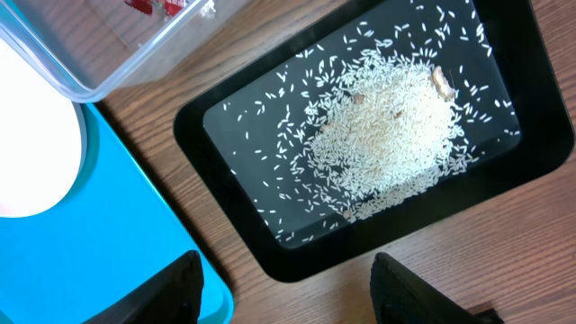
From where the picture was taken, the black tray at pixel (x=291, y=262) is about 29.4 cm away.
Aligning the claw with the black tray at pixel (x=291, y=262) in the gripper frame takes 0.5 cm right and 14.4 cm down.
